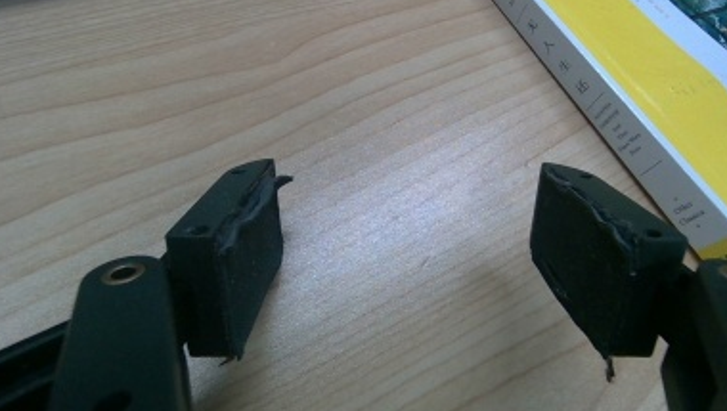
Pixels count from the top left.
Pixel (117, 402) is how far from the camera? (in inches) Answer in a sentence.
From the viewpoint of this photo, pixel (117, 402) is 1.8 inches away.
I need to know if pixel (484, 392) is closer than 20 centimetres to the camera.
Yes.
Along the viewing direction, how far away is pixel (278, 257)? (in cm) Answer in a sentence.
The depth of pixel (278, 257) is 9.1 centimetres.
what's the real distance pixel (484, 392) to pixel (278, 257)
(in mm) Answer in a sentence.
The Euclidean distance from pixel (484, 392) to pixel (278, 257) measures 57 millimetres.
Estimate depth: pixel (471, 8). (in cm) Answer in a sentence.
In camera coordinates, pixel (471, 8) has a depth of 16.2 centimetres.
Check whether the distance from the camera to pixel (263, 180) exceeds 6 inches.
No.
